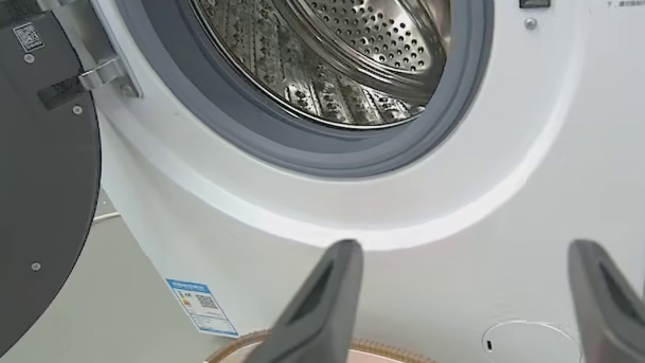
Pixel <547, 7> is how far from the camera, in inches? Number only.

13.9

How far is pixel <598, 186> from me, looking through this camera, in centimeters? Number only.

39.1

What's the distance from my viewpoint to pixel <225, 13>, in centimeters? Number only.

76.1

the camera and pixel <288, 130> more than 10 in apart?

Yes.

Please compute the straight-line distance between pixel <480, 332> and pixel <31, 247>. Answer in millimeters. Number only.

447

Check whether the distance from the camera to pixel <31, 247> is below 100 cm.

Yes.

